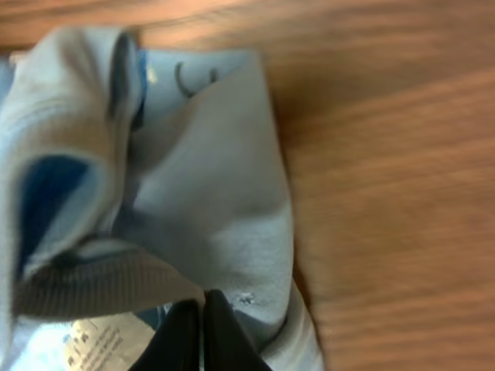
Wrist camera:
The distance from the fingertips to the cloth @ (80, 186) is 0.059 m.
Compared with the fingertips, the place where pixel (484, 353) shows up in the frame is lower.
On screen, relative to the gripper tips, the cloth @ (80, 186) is higher.
